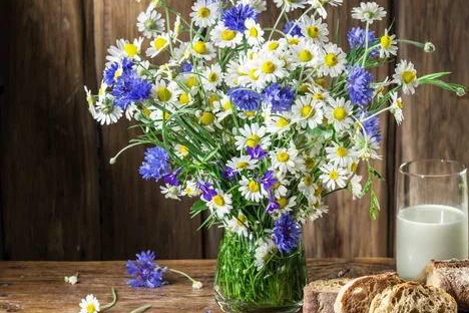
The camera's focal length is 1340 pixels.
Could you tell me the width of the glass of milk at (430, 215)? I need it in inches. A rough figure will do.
~3 inches.

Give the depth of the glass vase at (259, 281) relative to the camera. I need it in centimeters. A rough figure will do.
~138 centimeters.

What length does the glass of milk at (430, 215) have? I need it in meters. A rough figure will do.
~0.13 meters.

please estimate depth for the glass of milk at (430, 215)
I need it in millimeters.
~1452 millimeters.

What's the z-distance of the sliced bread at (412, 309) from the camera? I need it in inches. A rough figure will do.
~51 inches.

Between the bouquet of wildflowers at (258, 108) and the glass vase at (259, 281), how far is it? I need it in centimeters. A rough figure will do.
~19 centimeters.

